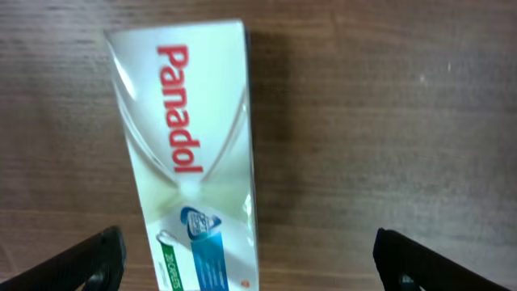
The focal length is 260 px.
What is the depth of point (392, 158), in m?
0.128
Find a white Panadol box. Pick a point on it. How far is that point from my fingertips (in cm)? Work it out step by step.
Where the fingertips would meet: at (255, 240), depth ≈ 9.5 cm
White Panadol box: at (180, 68), depth ≈ 9.4 cm
Forward = object depth − fingertip depth = 9.4 − 9.5 = -0.1 cm
Right of the fingertips ≈ -2.7 cm
Down from the fingertips ≈ -6.2 cm
Total distance = √(forward² + right² + down²) = √((-0.1)² + (-2.7)² + (-6.2)²) = 6.8 cm
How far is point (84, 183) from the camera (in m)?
0.143
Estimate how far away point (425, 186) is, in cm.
13.2
